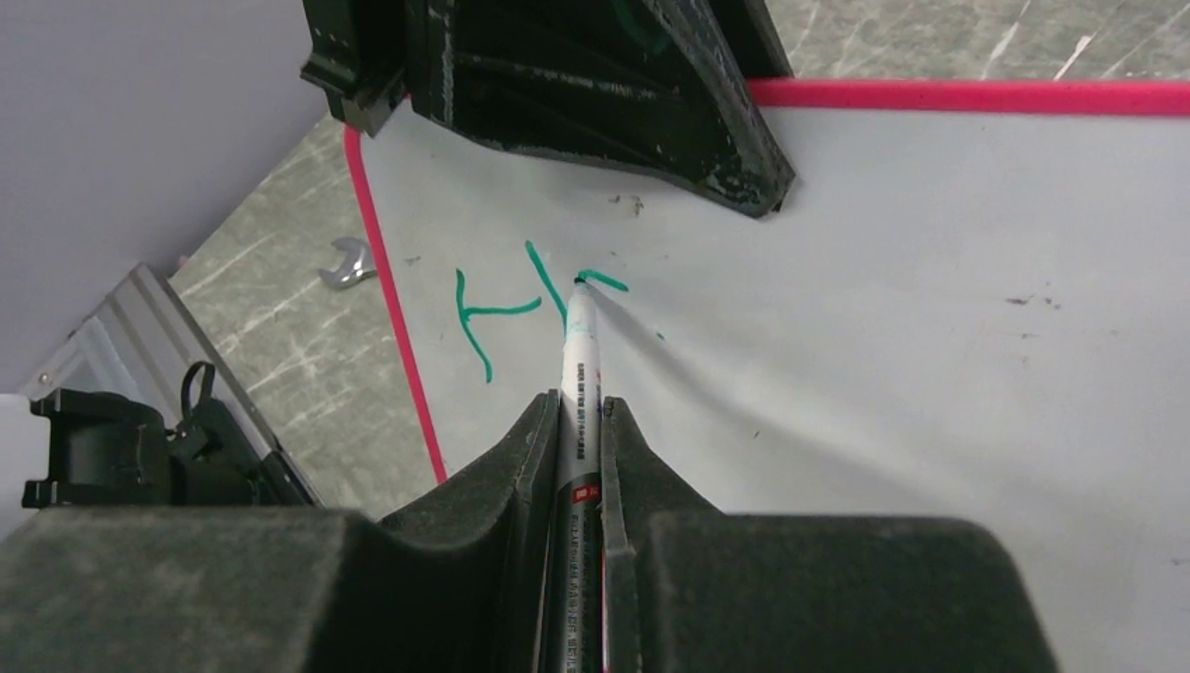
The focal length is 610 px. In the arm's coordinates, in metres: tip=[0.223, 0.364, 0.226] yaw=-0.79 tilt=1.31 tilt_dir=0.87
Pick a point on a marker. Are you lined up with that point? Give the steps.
Marker: pixel (571, 648)
Spot straight below the gripper: (582, 410)
Gap right in the picture ≈ 0.014 m
Gap up in the picture ≈ -0.050 m
Picture right, in the arm's axes = (cos(yaw), sin(yaw)) = (cos(-0.79), sin(-0.79)) = (0.704, -0.710)
Picture up, in the arm's axes = (-sin(yaw), cos(yaw)) = (0.710, 0.704)
Move = gap right * picture right + gap up * picture up = 0.014 * (0.704, -0.710) + (-0.050) * (0.710, 0.704) = (-0.026, -0.045) m
Target = tip + move = (0.223, 0.364) + (-0.026, -0.045) = (0.197, 0.319) m
Length of the move = sqrt((-0.026)^2 + (-0.045)^2) = 0.052 m
Lined up (within 0.02 m)? 0.052 >= 0.02, so no
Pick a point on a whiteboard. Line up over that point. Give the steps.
Whiteboard: pixel (898, 351)
Spot straight below the gripper: (582, 410)
Gap right in the picture ≈ 0.077 m
Gap up in the picture ≈ 0.018 m
Picture right, in the arm's axes = (cos(yaw), sin(yaw)) = (cos(-0.79), sin(-0.79)) = (0.704, -0.710)
Picture up, in the arm's axes = (-sin(yaw), cos(yaw)) = (0.710, 0.704)
Move = gap right * picture right + gap up * picture up = 0.077 * (0.704, -0.710) + 0.018 * (0.710, 0.704) = (0.067, -0.042) m
Target = tip + move = (0.223, 0.364) + (0.067, -0.042) = (0.290, 0.322) m
Length of the move = sqrt(0.067^2 + (-0.042)^2) = 0.079 m
Lined up before moving (within 0.02 m)? 0.079 >= 0.02, so no
